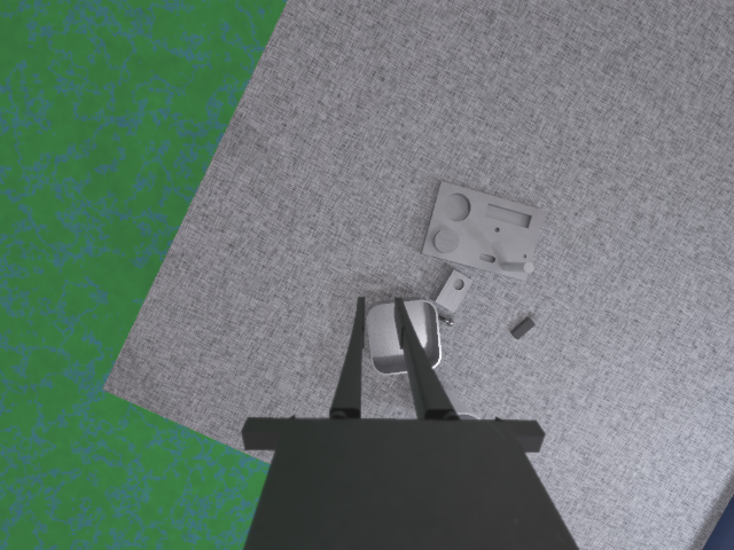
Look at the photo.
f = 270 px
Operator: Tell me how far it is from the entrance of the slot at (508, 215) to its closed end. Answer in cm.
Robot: 0.9
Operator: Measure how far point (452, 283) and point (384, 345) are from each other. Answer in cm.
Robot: 15.8
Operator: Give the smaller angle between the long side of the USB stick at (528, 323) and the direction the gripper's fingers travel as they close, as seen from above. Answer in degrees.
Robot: 43
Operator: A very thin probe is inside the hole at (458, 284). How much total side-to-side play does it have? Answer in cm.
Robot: 1.9
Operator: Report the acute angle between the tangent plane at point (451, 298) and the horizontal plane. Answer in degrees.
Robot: 0
